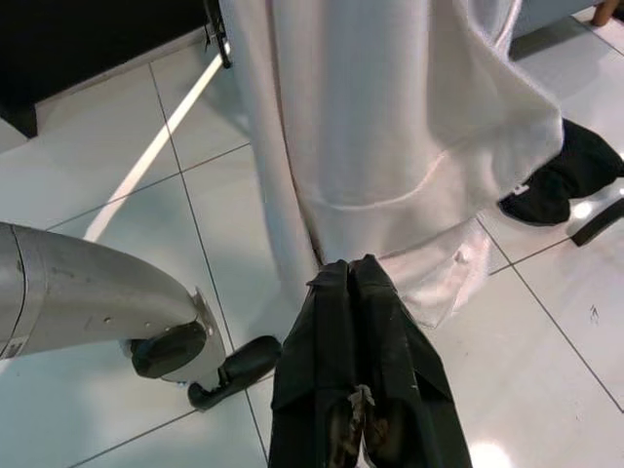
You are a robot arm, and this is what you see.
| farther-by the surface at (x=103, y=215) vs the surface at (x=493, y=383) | 30.5 centimetres |
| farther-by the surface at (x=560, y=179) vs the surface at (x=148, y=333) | 38.1 centimetres |
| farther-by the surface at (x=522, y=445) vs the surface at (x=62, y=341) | 33.2 centimetres |
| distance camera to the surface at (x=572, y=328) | 67.8 centimetres |
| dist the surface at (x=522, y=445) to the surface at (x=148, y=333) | 60.1 centimetres |
